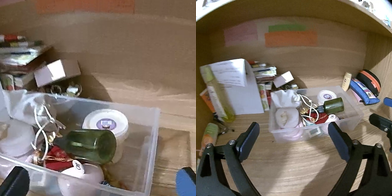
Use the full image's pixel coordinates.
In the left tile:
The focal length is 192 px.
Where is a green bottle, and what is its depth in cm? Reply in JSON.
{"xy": [95, 144], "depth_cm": 21.0}
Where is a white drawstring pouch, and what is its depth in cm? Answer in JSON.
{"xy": [30, 105], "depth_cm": 28.2}
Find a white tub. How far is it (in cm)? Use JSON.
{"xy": [104, 124], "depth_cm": 27.9}
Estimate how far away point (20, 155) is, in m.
0.272
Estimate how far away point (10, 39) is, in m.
0.376
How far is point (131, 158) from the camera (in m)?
0.311
